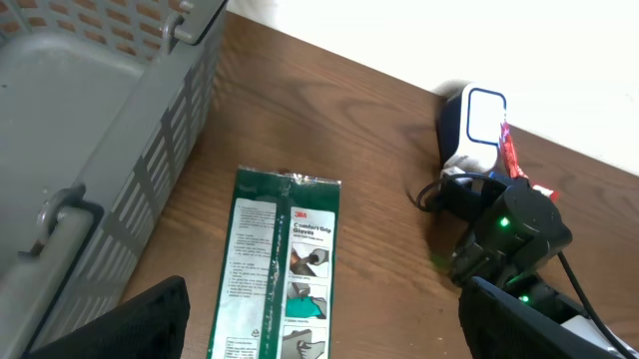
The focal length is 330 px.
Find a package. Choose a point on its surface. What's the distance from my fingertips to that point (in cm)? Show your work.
Where the fingertips would meet: at (319, 294), depth ≈ 9.5 cm
Package: at (272, 324), depth ≈ 37.6 cm
Ahead = object depth - fingertip depth = 37.6 - 9.5 = 28.1 cm
Right of the fingertips ≈ -5.8 cm
Down from the fingertips ≈ 13.5 cm
Distance = sqrt(ahead^2 + right^2 + down^2) = sqrt(28.1^2 + (-5.8)^2 + 13.5^2) = 31.7 cm
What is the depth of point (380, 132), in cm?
52.5
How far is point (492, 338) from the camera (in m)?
0.08
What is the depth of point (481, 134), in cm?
49.2
